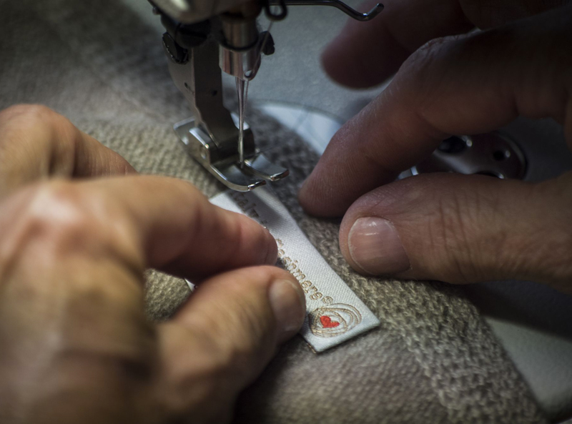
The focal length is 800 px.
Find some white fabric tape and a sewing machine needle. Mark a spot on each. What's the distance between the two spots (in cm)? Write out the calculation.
White fabric tape: at (309, 272), depth ≈ 20.3 cm
Sewing machine needle: at (241, 118), depth ≈ 20.2 cm
Offset across the image ≈ 4.2 cm
Depth offset = 20.3 - 20.2 = 0.1 cm
Total distance = sqrt(offset across the image^2 + depth offset^2) = sqrt(4.2^2 + 0.1^2) = 4.2 cm
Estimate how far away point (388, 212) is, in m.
0.202
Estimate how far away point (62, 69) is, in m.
0.257
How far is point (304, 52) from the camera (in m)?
0.268
